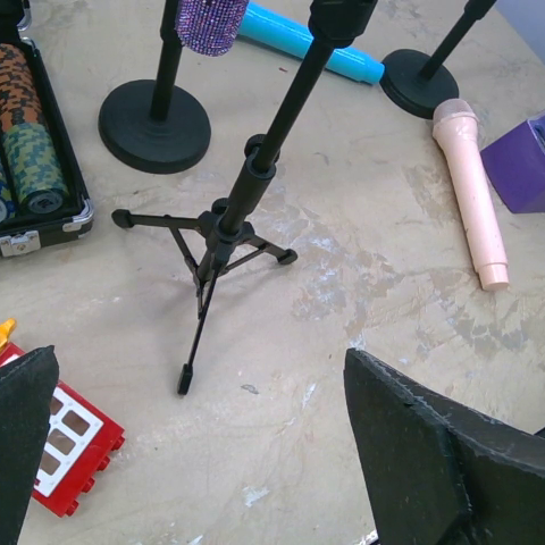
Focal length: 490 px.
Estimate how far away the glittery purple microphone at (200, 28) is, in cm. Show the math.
Physical span ~ 3.7 cm
Edges: (176, 28), (239, 28)
Span in pixels = 239 - 176 = 63 px
Distance from the camera = focal length * physical span / span in pixels = 490 * 3.7 / 63 = 28.8 cm
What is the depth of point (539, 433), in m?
0.447
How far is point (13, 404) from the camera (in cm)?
11.4
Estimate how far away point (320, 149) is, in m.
0.535
